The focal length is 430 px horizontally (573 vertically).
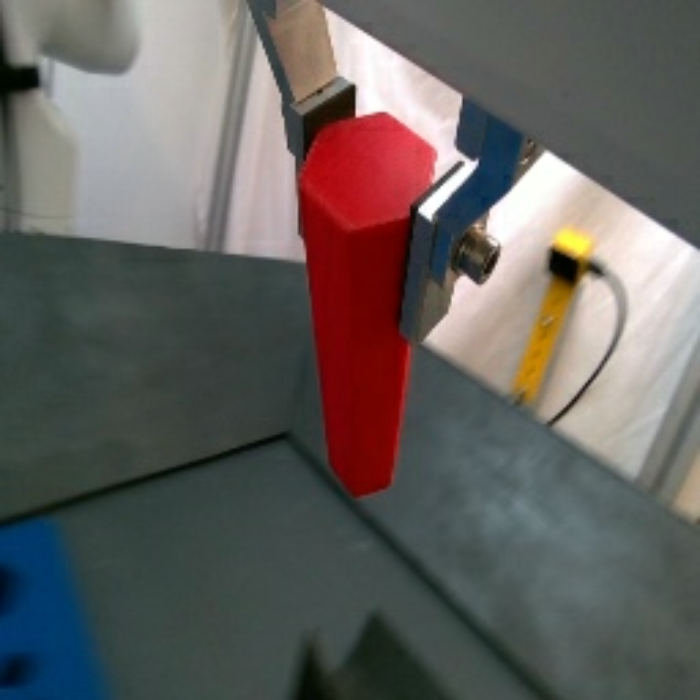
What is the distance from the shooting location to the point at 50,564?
0.977ft

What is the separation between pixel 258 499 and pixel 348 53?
647 mm

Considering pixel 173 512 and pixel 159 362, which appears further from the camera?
pixel 159 362

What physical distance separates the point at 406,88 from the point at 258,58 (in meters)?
0.369

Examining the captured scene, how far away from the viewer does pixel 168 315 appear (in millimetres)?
518

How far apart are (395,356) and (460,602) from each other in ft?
1.255

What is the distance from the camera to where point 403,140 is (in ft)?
0.443

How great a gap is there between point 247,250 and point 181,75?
315 mm

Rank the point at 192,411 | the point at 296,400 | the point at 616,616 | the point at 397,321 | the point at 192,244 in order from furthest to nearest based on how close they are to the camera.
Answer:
the point at 192,244 → the point at 296,400 → the point at 192,411 → the point at 616,616 → the point at 397,321

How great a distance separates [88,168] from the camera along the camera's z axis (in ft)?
2.844

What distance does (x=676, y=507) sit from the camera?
19.82 inches

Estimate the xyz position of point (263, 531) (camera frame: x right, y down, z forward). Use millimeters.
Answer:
(-85, 147, 468)

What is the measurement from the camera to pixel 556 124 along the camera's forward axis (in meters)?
0.073

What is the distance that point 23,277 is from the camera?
0.412m

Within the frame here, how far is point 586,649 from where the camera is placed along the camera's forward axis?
418 millimetres

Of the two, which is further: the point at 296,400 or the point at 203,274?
the point at 296,400

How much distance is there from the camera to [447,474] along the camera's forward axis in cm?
53.3

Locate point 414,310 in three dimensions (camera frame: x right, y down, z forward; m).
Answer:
(0.023, -0.010, 0.136)

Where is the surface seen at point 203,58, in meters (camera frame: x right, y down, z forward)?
(-0.310, -0.496, 0.953)

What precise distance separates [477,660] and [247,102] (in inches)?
35.84

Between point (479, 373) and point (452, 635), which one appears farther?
point (479, 373)

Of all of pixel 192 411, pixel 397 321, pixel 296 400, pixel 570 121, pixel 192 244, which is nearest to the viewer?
pixel 570 121

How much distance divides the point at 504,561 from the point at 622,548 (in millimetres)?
120
